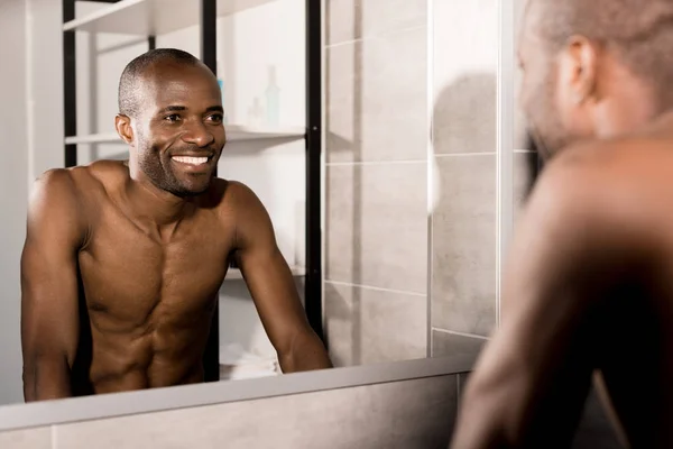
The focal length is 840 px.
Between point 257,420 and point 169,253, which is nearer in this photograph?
point 257,420

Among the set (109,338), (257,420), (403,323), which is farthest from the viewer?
(403,323)

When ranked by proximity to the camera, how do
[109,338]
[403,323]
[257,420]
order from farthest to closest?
[403,323], [109,338], [257,420]

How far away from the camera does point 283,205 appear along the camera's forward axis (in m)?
1.70

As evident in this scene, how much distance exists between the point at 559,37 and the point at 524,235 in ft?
0.52

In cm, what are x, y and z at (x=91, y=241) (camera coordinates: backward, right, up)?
(-124, -36, -3)

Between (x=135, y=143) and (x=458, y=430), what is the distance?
88cm

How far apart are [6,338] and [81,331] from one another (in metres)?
0.11

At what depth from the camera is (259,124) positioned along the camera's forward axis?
5.61 feet

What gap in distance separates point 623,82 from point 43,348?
34.0 inches

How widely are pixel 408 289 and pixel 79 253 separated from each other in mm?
611

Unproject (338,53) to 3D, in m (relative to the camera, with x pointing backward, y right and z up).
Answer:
(-1.73, 0.00, 0.35)

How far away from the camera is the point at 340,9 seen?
171cm

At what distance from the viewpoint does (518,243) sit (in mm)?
516

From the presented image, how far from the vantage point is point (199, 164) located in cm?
129

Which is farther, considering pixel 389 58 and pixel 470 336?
pixel 389 58

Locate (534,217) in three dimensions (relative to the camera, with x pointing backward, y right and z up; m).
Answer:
(-0.50, 0.12, 0.00)

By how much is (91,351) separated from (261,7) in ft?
2.73

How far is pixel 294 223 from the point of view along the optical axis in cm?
172

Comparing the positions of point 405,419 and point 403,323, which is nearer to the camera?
point 405,419

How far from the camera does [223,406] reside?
3.34 ft

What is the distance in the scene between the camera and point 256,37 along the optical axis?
172 centimetres

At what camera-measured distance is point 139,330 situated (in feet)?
4.26
